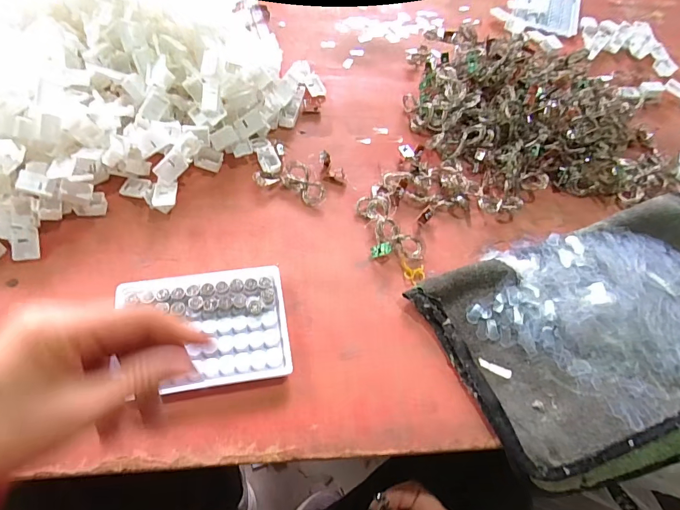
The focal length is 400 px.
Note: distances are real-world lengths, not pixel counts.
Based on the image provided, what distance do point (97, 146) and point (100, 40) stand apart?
5.17 inches

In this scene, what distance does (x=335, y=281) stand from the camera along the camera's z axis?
34.4 centimetres

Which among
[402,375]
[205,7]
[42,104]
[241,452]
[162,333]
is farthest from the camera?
[205,7]

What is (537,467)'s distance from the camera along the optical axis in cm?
27.2

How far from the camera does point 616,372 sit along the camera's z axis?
0.312 meters

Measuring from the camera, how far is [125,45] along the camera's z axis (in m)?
0.401

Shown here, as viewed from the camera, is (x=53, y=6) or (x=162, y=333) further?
(x=53, y=6)

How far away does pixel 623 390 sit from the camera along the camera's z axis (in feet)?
1.001

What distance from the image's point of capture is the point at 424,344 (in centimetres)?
32.0

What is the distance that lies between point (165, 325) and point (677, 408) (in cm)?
36.5

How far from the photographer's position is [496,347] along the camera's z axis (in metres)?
0.317

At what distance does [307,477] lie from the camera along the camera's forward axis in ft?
2.358

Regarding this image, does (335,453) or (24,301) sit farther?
(24,301)

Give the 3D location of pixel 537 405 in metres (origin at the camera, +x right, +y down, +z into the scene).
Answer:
(0.145, 0.112, 0.291)

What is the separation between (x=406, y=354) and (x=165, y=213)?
0.253 m

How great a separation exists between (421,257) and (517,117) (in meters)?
0.193

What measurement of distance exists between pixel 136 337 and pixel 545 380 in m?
0.289

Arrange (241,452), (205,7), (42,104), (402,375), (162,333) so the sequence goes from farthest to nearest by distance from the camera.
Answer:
(205,7) → (42,104) → (402,375) → (241,452) → (162,333)

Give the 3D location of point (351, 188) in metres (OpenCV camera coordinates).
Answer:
(0.011, -0.067, 0.406)

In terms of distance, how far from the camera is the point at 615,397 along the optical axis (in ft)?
0.986

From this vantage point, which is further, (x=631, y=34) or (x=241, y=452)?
(x=631, y=34)

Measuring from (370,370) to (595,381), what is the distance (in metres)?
0.173

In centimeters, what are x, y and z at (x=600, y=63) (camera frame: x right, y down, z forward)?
(34.8, -25.5, 55.9)
